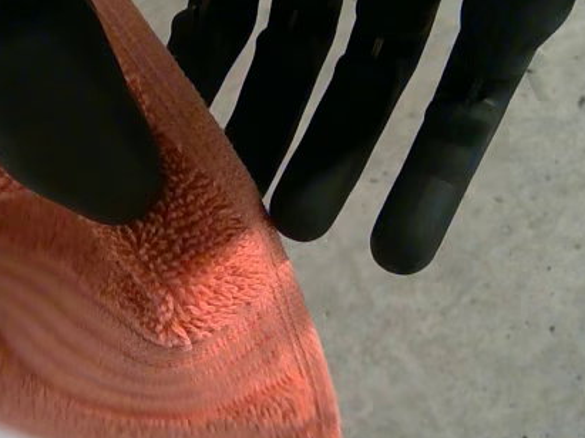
The range from the camera to the spot at pixel x=555, y=218 is 64 centimetres.
The range from the camera to the spot at pixel x=481, y=306 is 66 centimetres.
The range from the camera to the spot at pixel x=540, y=344 is 66 centimetres.
The range from the camera to the spot at pixel x=537, y=317 is 65 centimetres.
